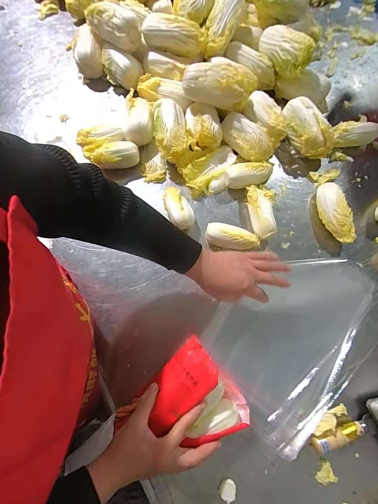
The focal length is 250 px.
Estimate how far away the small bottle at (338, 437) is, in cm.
40.0
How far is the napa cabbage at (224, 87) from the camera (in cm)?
52.3
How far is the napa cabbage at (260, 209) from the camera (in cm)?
51.2
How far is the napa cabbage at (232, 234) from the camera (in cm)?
49.7
